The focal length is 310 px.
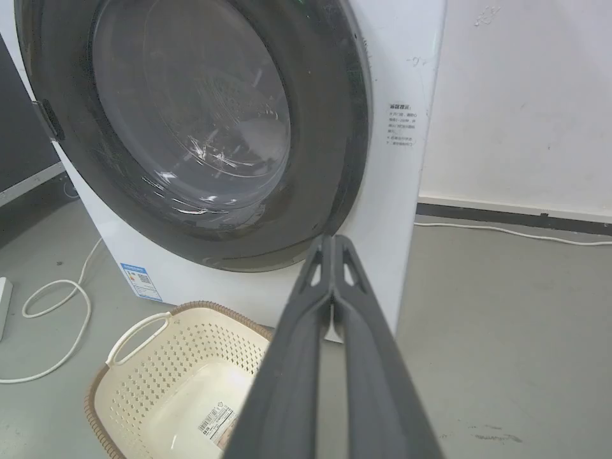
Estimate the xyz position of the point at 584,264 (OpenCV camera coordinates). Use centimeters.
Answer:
(73.3, 9.2, 76.2)

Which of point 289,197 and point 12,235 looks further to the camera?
point 12,235

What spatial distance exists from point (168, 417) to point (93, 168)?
44.1 centimetres

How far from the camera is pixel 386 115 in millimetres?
335

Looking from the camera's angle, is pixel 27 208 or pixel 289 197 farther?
pixel 27 208

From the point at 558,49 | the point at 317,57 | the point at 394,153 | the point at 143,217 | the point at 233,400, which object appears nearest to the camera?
the point at 317,57

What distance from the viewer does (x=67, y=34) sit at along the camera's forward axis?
0.402 meters

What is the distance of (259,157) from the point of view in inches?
17.96

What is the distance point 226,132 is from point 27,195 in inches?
49.16

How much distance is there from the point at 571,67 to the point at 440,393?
77.0 cm

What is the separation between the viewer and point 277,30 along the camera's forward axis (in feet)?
0.980

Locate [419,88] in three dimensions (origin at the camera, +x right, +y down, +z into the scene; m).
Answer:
(0.115, -0.144, 0.309)

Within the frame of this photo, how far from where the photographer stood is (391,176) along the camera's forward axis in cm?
37.3

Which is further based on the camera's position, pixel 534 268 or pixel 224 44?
pixel 534 268

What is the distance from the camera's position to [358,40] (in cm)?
27.8

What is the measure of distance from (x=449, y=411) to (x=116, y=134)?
0.716 m

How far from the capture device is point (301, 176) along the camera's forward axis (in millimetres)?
374

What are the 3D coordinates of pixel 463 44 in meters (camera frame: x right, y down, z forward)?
(0.370, -0.438, 0.702)

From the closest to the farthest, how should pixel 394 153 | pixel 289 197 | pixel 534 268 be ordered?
pixel 394 153 < pixel 289 197 < pixel 534 268

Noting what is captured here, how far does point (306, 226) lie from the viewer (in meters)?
0.405

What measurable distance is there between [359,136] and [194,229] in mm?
308

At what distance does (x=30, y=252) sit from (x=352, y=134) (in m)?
1.183

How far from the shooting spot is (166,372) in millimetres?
581
